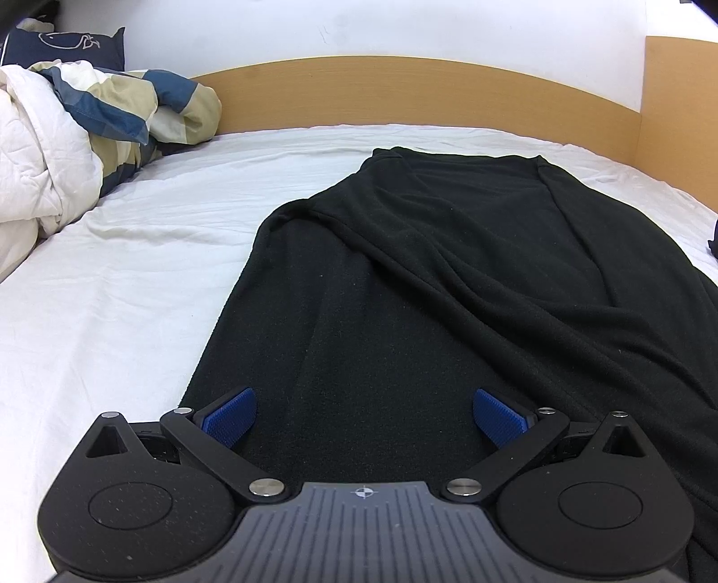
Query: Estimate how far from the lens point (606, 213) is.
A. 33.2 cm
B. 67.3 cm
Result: A. 33.2 cm
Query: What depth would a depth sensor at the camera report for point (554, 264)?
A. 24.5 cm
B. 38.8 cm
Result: A. 24.5 cm
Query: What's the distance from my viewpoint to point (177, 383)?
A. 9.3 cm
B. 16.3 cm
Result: B. 16.3 cm
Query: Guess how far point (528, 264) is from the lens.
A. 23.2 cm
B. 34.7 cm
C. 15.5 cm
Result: A. 23.2 cm
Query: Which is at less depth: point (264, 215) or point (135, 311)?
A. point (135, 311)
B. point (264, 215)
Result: A. point (135, 311)
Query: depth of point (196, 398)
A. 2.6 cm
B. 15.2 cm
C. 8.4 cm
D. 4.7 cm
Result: B. 15.2 cm
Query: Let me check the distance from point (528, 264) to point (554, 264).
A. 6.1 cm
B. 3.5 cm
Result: B. 3.5 cm
